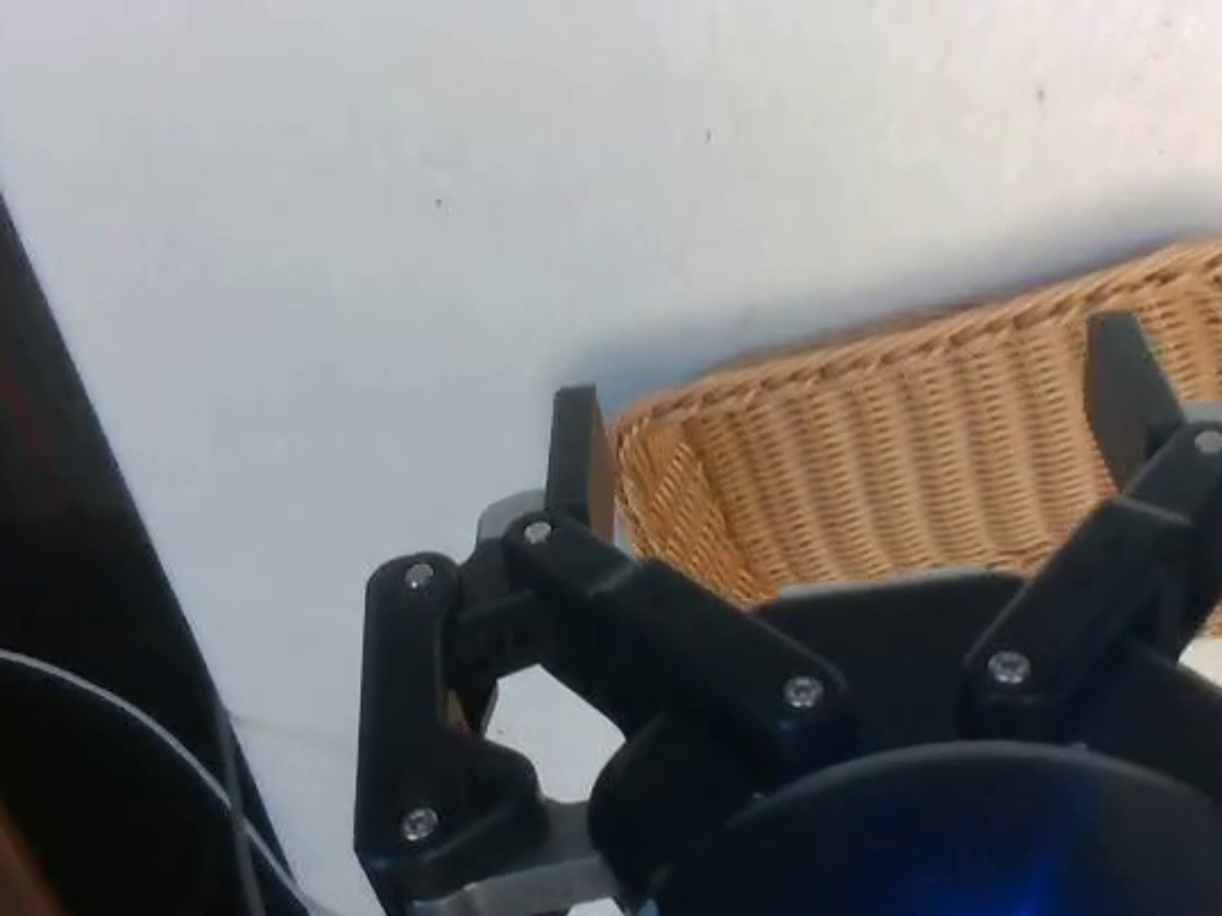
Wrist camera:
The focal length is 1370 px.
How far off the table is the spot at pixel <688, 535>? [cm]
4 cm
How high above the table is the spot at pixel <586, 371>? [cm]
0 cm
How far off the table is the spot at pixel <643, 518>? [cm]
6 cm
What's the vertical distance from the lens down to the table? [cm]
52 cm
